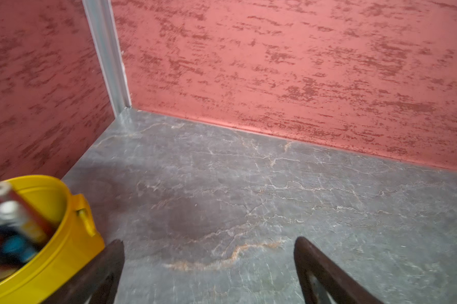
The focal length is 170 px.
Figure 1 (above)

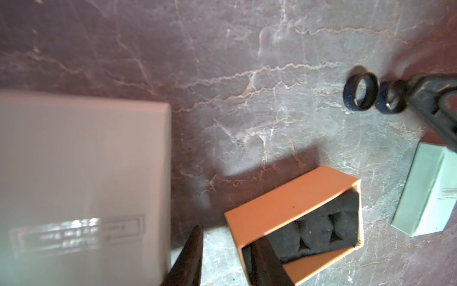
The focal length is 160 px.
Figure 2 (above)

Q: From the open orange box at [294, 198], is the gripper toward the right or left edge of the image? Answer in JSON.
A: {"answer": "left"}
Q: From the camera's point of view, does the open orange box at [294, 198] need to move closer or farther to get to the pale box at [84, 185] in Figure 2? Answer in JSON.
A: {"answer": "closer"}
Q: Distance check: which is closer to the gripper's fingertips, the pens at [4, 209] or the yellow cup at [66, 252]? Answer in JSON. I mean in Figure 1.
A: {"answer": "pens"}
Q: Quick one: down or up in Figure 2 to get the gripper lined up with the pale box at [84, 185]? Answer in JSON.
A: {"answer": "up"}
